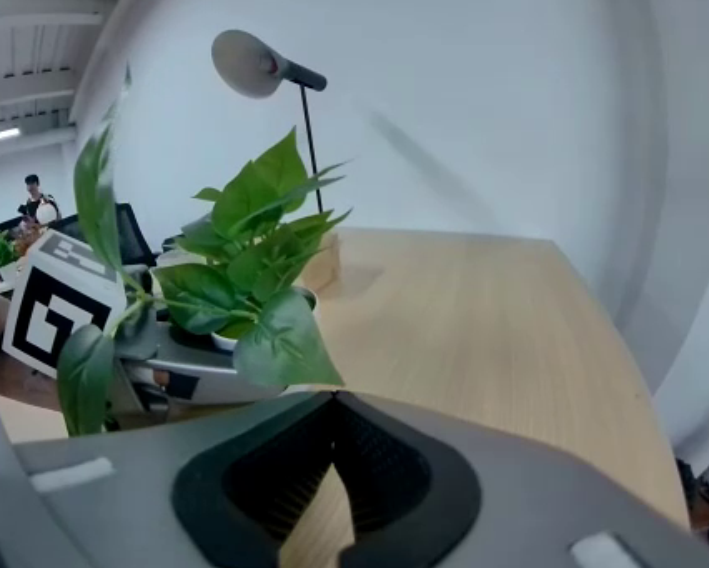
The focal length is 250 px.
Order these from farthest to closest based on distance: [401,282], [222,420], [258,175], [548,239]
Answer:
[548,239] → [401,282] → [258,175] → [222,420]

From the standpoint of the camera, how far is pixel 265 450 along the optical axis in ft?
0.20

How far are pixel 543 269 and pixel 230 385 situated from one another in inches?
20.69

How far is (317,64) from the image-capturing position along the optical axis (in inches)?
25.42

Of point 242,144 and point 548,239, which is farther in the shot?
point 242,144

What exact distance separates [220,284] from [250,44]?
486mm

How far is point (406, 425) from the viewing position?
76 mm

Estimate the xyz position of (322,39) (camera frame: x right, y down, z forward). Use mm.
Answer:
(-90, -781, 599)

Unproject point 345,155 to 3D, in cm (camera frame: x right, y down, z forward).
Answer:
(-2.5, -41.0, 74.9)

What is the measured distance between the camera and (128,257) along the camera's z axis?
3.403 feet

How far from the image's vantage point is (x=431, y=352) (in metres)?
0.26

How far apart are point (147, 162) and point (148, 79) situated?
567 mm

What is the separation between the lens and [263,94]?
41.8 centimetres

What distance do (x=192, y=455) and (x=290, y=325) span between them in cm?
9.8

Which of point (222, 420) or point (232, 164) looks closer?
point (222, 420)

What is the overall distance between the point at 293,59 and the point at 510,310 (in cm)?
96.9

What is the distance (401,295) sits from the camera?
37.8 centimetres

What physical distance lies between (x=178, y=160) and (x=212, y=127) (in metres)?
0.40

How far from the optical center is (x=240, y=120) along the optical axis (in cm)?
86.1

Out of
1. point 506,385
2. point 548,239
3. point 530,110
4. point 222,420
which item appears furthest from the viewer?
point 548,239

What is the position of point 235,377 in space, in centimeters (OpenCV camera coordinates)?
(-7.5, 6.0, 14.6)

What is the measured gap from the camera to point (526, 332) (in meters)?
0.27

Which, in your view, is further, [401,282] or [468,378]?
[401,282]
